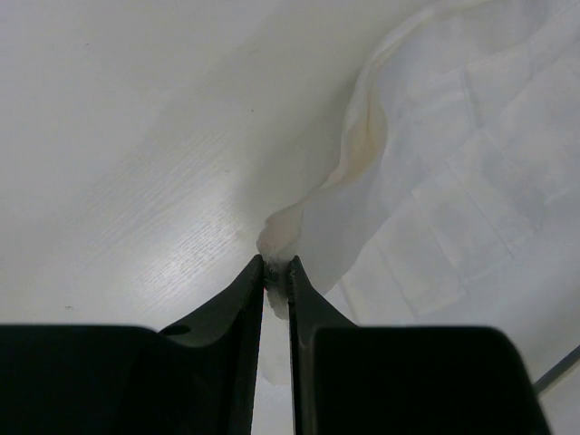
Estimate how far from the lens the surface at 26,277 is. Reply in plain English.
About 35.6 cm.

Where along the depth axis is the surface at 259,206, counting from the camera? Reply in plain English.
36.4 cm or so.

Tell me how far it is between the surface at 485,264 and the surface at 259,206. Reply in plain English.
Close to 25.0 cm.

